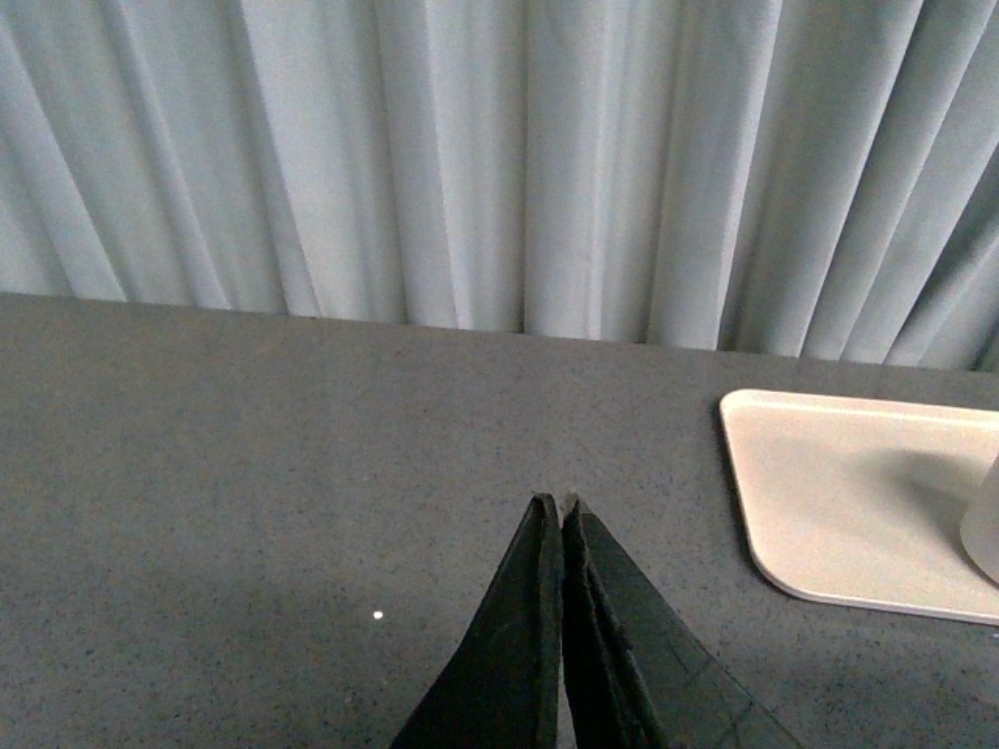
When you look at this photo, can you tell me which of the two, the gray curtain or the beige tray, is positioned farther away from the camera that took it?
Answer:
the gray curtain
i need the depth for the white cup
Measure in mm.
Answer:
around 393 mm
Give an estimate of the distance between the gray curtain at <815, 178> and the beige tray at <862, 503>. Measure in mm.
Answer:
around 275 mm
